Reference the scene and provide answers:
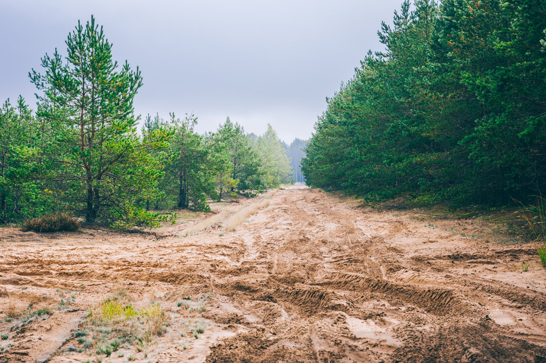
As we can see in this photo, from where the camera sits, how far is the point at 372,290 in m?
5.68

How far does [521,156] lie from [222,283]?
985cm

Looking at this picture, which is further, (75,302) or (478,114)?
(478,114)

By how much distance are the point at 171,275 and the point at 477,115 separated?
13.8m

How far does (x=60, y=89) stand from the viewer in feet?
40.1

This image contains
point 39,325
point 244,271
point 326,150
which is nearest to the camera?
point 39,325

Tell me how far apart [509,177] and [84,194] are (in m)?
19.4

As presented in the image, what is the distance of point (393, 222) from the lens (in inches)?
494

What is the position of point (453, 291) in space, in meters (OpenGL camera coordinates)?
(3.32, -2.03, -5.02)

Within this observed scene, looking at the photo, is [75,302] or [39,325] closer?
[39,325]

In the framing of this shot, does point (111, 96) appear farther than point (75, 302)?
Yes

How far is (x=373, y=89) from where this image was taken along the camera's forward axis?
60.1 feet

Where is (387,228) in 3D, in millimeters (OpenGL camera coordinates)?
(4810, -1954, -11492)

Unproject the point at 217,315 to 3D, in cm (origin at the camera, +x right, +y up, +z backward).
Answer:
(-99, -237, -483)

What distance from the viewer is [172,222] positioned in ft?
43.9

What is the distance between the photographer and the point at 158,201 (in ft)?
77.5

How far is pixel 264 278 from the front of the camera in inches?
260

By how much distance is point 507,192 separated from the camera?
35.8 ft

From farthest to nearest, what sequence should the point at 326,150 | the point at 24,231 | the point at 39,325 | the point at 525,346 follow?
the point at 326,150 → the point at 24,231 → the point at 39,325 → the point at 525,346

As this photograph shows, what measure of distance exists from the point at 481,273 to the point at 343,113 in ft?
73.7

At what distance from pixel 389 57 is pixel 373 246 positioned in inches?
625

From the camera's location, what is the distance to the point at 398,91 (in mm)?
15758

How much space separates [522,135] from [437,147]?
7818mm
